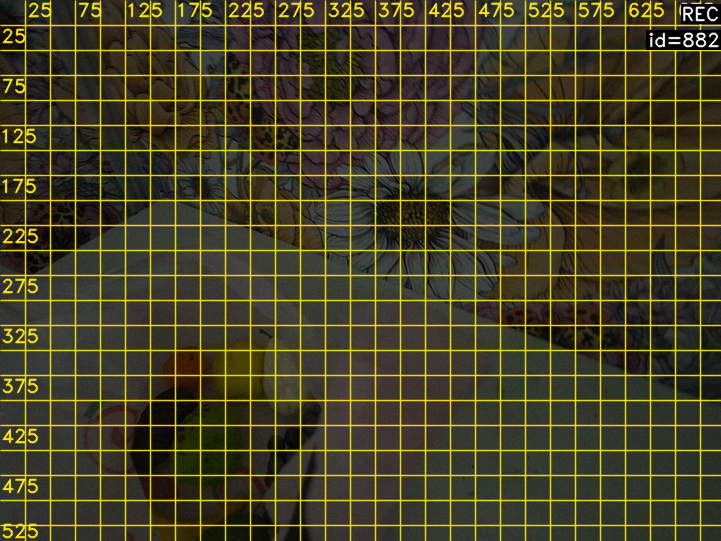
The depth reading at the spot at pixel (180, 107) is 51 centimetres.
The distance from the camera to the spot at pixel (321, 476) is 7 centimetres.
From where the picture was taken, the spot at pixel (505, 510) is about 33 centimetres away.
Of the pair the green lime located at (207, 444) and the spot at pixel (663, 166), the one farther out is the spot at pixel (663, 166).
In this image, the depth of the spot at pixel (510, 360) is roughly 47 centimetres.
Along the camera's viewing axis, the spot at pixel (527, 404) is 42 centimetres out.
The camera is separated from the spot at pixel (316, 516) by 6 centimetres.
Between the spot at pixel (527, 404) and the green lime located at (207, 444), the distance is 40 centimetres.
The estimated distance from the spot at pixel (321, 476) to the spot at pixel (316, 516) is 1 centimetre.
